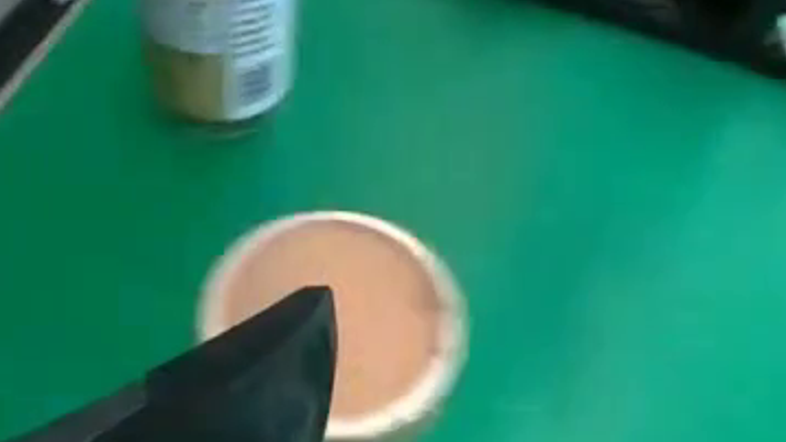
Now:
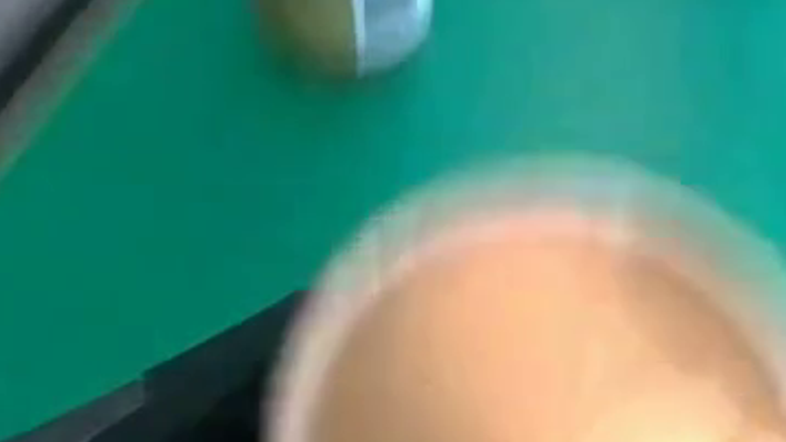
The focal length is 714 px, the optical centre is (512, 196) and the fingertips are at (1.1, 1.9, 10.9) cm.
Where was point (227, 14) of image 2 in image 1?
[123, 75]
